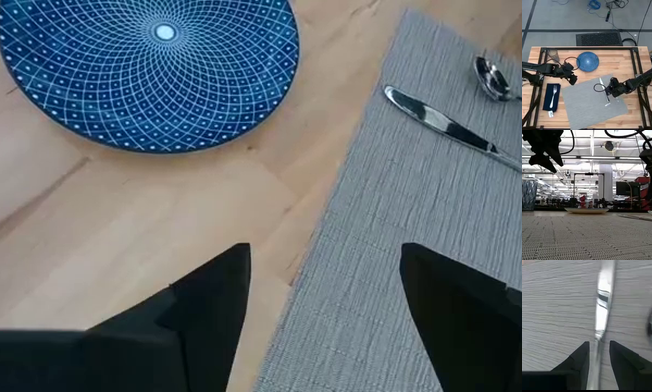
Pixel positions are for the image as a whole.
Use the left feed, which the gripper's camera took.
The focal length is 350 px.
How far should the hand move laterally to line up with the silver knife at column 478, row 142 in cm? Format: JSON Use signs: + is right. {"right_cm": 17.0}
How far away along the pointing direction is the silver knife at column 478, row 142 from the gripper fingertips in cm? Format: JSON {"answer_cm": 24.8}
